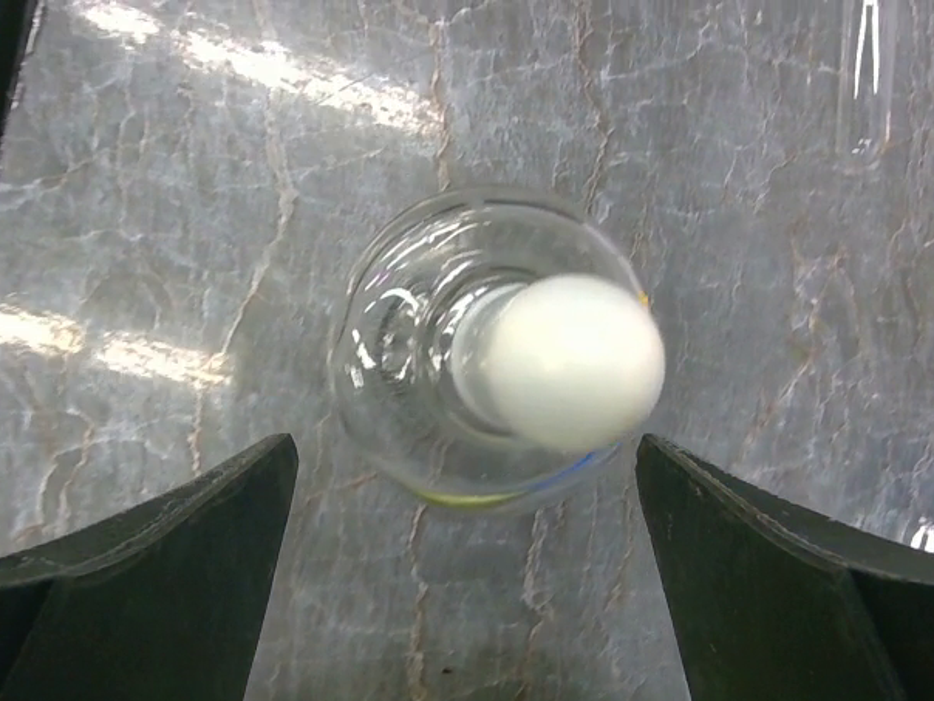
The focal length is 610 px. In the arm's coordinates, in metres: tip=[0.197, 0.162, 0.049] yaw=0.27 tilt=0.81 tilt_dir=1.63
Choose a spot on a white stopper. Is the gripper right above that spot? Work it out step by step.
White stopper: at (565, 364)
Spot straight below the gripper: (438, 429)
Gap right in the picture ≈ 0.000 m
Gap up in the picture ≈ 0.028 m
Picture right, in the arm's axes = (cos(yaw), sin(yaw)) = (cos(0.27), sin(0.27)) = (0.964, 0.267)
Picture up, in the arm's axes = (-sin(yaw), cos(yaw)) = (-0.267, 0.964)
Move = gap right * picture right + gap up * picture up = 0.000 * (0.964, 0.267) + 0.028 * (-0.267, 0.964) = (-0.007, 0.027) m
Goal = tip + move = (0.197, 0.162) + (-0.007, 0.027) = (0.190, 0.189) m
Length of the move = sqrt((-0.007)^2 + 0.027^2) = 0.028 m
Lined up (within 0.02 m)? 0.028 >= 0.02, so no
